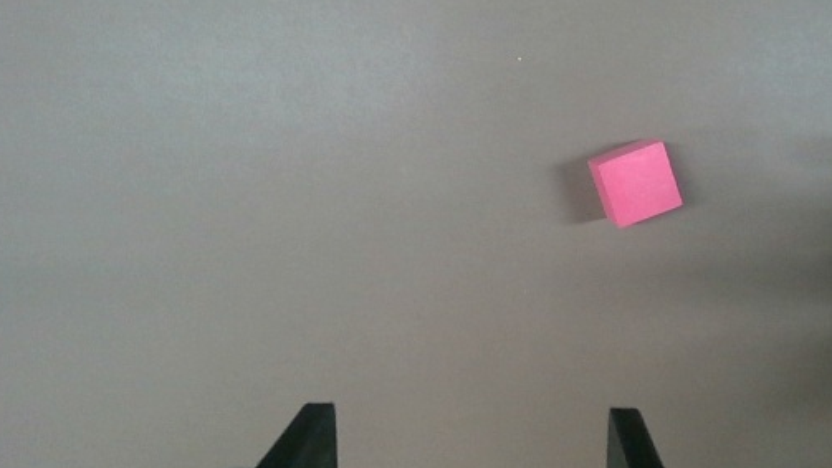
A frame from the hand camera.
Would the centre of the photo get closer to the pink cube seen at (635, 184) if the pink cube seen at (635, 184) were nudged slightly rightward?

no

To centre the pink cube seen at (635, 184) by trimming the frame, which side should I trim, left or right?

left

